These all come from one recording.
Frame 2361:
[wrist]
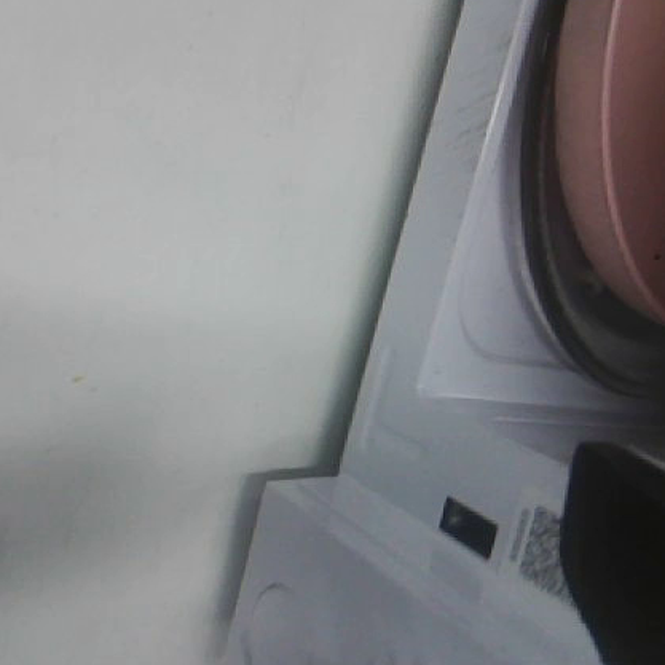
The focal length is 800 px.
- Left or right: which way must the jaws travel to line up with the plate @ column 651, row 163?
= right
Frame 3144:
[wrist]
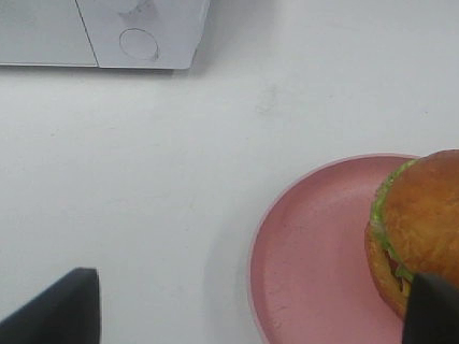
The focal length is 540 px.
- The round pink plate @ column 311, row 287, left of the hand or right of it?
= right
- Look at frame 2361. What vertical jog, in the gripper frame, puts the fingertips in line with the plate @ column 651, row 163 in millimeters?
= 12 up
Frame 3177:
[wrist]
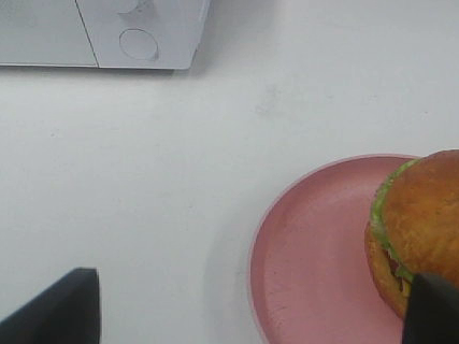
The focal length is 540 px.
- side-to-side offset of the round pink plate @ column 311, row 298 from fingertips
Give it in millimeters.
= 42 to the right
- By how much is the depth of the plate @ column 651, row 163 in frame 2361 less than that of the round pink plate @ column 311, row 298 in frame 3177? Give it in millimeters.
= 56
